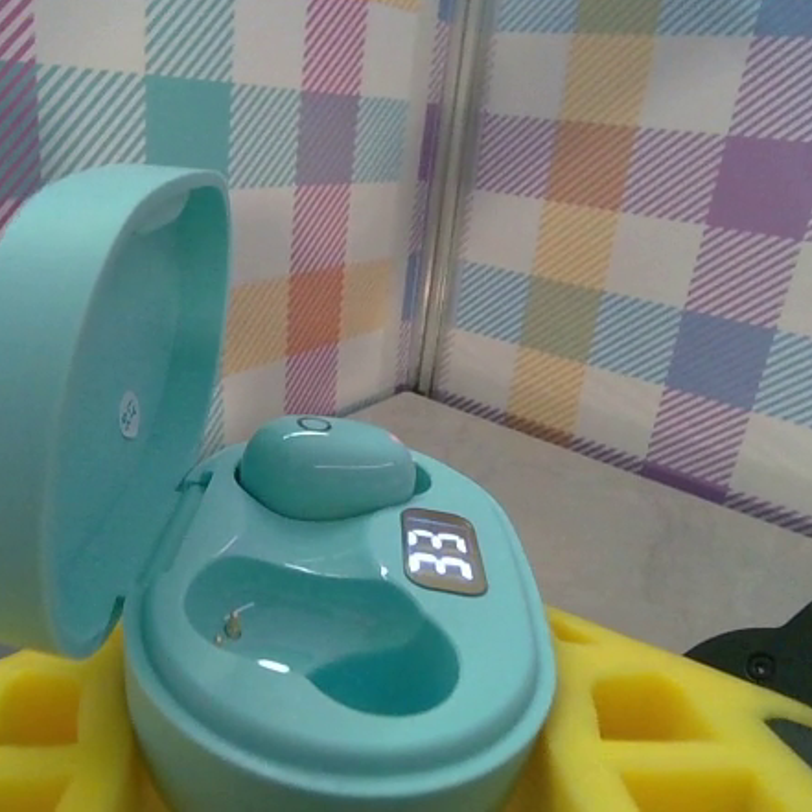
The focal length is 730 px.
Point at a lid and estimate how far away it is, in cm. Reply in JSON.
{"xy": [32, 378], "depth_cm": 4.9}
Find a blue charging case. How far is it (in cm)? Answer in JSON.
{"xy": [334, 660], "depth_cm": 6.5}
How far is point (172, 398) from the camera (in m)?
0.092
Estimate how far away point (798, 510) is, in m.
0.728
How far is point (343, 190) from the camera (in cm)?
76.2
